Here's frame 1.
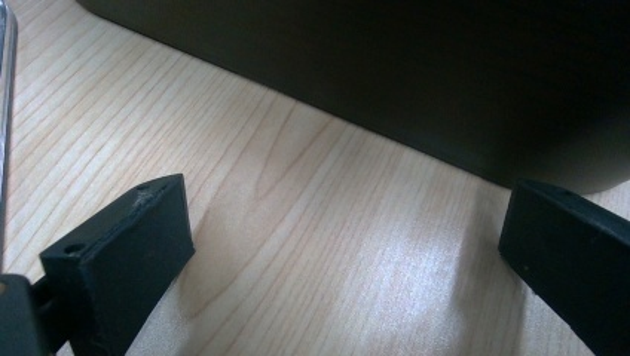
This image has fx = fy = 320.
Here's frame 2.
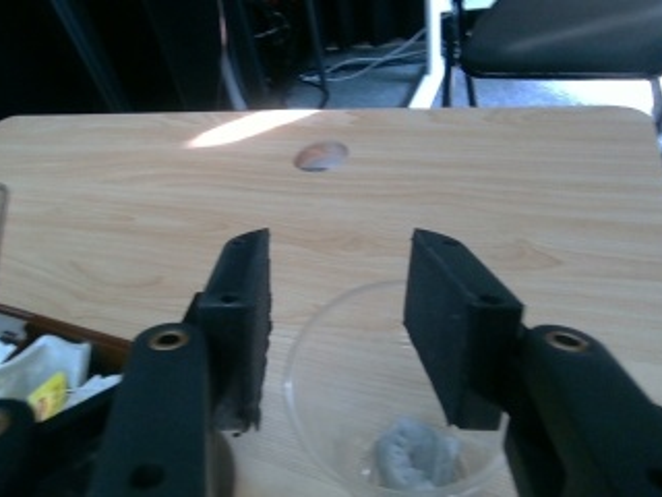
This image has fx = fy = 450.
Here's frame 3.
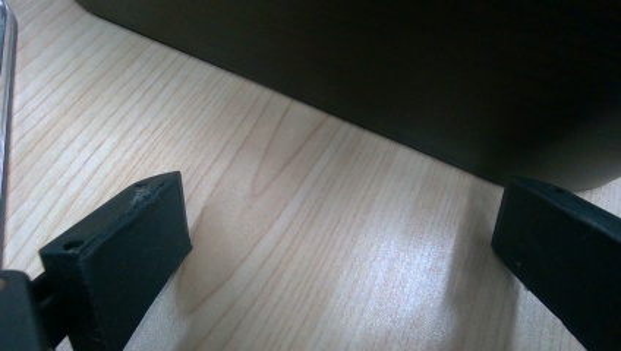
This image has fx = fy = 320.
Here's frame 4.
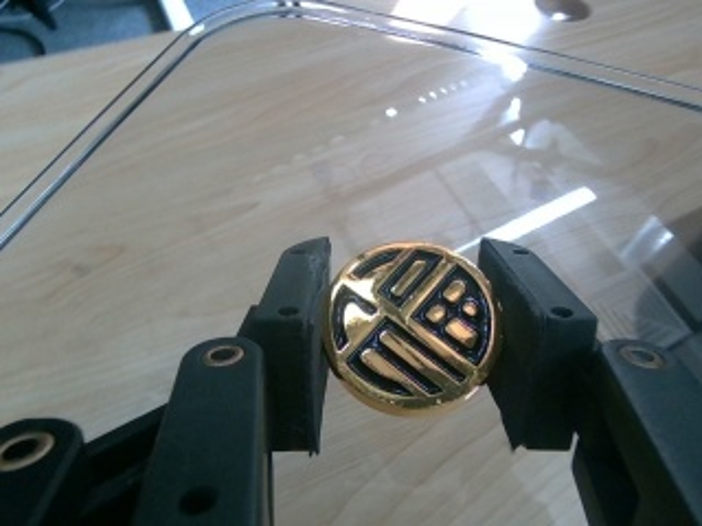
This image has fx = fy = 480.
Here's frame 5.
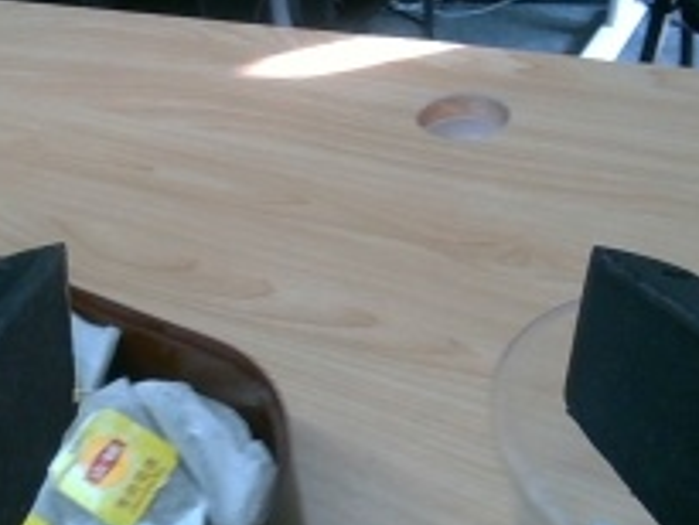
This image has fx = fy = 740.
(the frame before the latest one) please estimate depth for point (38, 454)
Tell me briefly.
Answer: It's roughly 6 centimetres from the lens.
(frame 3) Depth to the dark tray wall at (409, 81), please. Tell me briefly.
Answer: 8 centimetres.
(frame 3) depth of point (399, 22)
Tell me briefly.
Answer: 7 centimetres from the camera.
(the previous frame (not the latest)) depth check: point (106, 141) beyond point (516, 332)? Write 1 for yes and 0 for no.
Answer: 1
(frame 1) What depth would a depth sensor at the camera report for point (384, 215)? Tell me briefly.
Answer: Roughly 10 centimetres.
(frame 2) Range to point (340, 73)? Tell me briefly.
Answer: Point (340, 73) sits about 200 centimetres away.
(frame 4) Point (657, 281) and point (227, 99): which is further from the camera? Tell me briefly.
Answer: Point (227, 99) lies farther out.
